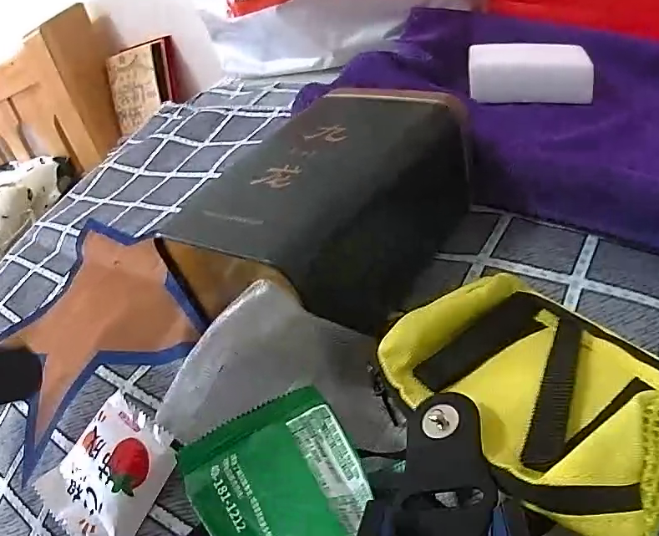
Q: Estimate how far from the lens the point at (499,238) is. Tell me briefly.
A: The estimated depth of the point at (499,238) from the camera is 8.9 inches.
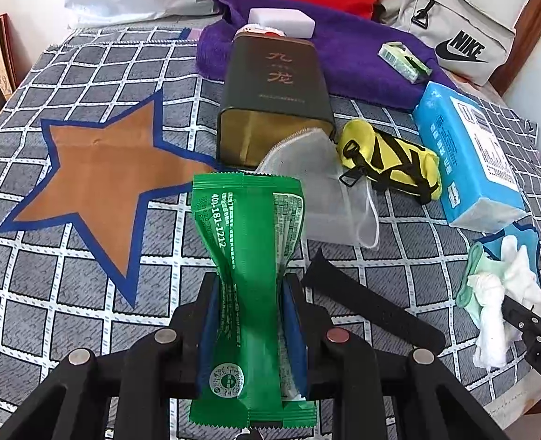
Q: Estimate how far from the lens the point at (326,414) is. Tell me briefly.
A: The estimated depth of the point at (326,414) from the camera is 5.8 inches.
